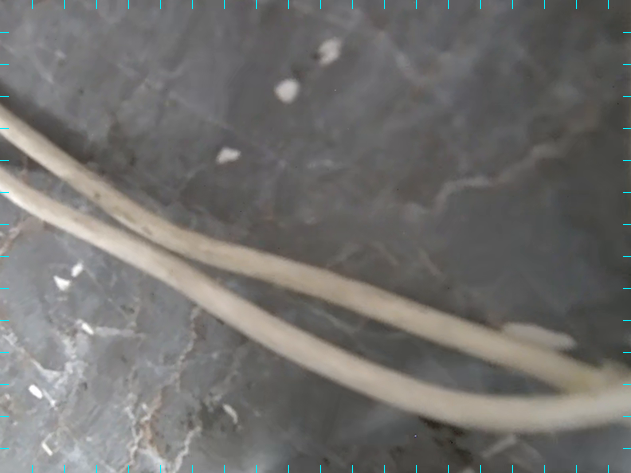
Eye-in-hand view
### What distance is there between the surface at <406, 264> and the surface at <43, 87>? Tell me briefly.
Somewhere around 2.7 inches.

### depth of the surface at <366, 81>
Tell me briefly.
Roughly 2.9 inches from the viewpoint.

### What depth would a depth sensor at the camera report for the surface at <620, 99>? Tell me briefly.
2.6 inches.

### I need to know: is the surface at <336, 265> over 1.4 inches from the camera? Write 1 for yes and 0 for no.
1

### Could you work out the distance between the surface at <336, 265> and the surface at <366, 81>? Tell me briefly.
I'd say 1.0 inches.

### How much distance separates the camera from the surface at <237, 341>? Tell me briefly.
Somewhere near 3.6 inches.

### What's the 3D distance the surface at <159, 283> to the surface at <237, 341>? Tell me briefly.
Close to 0.7 inches.

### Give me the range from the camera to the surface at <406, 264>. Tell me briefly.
Around 3.0 inches.

